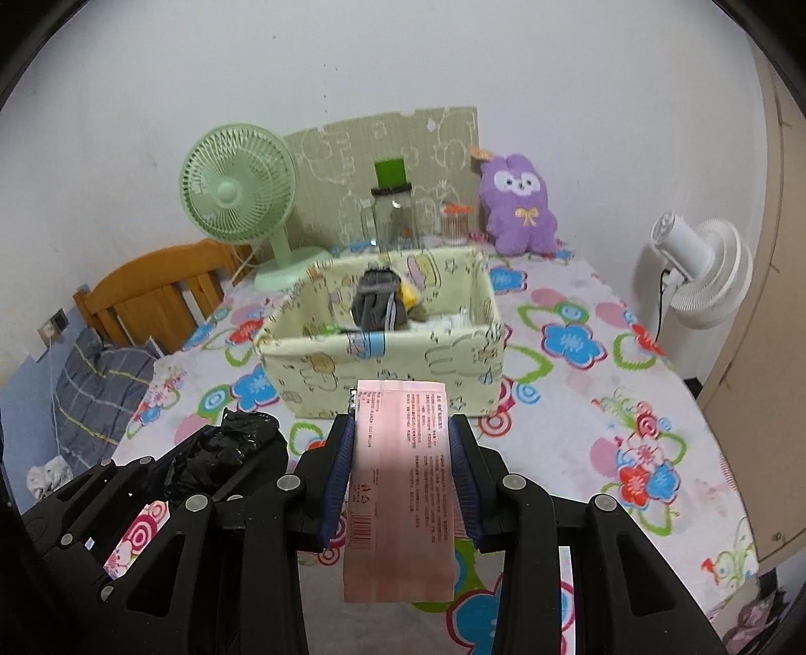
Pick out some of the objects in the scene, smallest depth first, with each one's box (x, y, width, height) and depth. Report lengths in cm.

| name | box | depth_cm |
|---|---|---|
| black plastic bag | [164, 410, 122, 100] | 10.9 |
| gray glove | [351, 269, 56, 63] | 28.2 |
| green fan | [180, 124, 150, 167] | 37.5 |
| purple plush toy | [480, 154, 77, 102] | 48.1 |
| glass jar | [362, 183, 59, 69] | 49.9 |

